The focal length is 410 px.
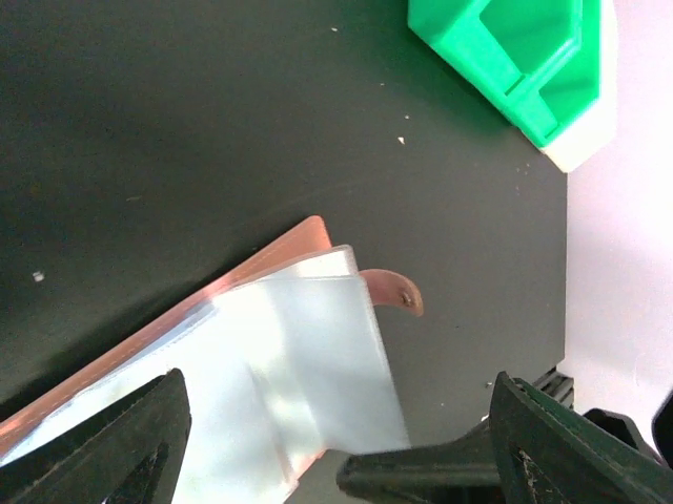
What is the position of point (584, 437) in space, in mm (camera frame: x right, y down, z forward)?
(38, 28, 64)

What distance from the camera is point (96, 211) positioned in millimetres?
128

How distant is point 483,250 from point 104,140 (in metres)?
0.32

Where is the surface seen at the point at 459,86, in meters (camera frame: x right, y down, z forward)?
(0.098, -0.137, 0.332)

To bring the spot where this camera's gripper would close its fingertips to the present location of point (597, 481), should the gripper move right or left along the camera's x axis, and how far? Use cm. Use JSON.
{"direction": "right", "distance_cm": 3.6}

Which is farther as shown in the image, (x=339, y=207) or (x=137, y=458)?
(x=339, y=207)

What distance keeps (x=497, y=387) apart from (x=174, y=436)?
0.07 m

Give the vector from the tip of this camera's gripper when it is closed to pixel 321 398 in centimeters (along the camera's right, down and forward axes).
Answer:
(-0.8, 3.0, 8.4)

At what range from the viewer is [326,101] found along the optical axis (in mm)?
209

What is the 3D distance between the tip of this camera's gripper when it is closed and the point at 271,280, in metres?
0.08

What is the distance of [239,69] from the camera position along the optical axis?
0.17 metres

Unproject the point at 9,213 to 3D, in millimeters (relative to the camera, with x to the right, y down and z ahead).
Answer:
(-89, -11, 111)

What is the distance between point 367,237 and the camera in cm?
23.8

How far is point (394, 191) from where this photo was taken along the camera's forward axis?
25.9cm

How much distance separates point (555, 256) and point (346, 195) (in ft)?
1.59

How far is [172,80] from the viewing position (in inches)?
5.77

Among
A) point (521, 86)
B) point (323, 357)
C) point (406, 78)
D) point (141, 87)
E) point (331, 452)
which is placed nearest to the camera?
point (141, 87)

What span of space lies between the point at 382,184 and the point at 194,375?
0.511 ft

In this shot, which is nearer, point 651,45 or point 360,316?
point 360,316

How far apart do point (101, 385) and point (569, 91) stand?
461 millimetres

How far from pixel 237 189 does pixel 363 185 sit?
0.09 meters

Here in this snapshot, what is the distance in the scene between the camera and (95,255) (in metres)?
0.13

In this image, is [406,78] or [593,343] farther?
[593,343]

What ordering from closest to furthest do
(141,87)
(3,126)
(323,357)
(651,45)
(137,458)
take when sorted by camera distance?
1. (137,458)
2. (3,126)
3. (141,87)
4. (323,357)
5. (651,45)

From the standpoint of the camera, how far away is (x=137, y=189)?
0.14 metres

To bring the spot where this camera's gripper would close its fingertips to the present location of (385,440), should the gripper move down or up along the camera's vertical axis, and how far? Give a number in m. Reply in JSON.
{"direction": "down", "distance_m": 0.042}

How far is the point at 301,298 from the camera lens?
0.549 ft
